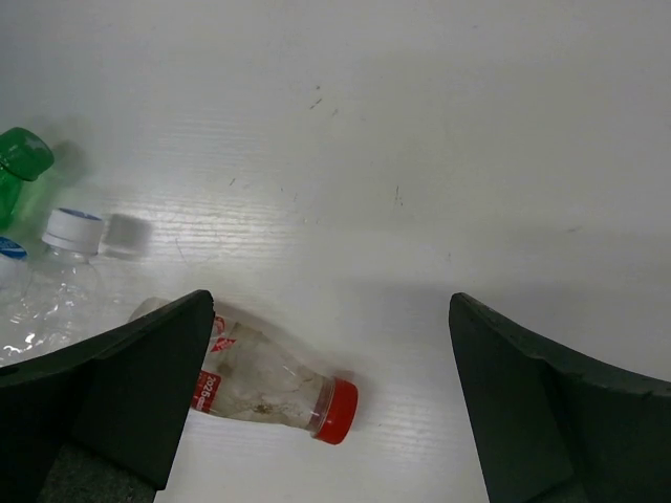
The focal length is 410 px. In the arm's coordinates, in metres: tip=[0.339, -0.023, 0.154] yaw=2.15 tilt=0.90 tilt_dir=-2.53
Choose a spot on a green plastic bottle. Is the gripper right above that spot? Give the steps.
Green plastic bottle: pixel (26, 156)
Going straight down, the gripper lands at: (347, 281)
Offset right in the image ≈ -0.203 m
Offset up in the image ≈ 0.081 m
Image right, in the arm's axes = (cos(yaw), sin(yaw)) = (cos(2.15), sin(2.15)) = (-0.547, 0.837)
Image up, in the arm's axes = (-sin(yaw), cos(yaw)) = (-0.837, -0.547)
Move = offset right * image right + offset up * image up = -0.203 * (-0.547, 0.837) + 0.081 * (-0.837, -0.547) = (0.043, -0.214) m
New position = tip + move = (0.339, -0.023) + (0.043, -0.214) = (0.382, -0.237) m
Length of the move = sqrt(0.043^2 + (-0.214)^2) = 0.218 m
Lined up (within 0.02 m)? 0.218 >= 0.02, so no
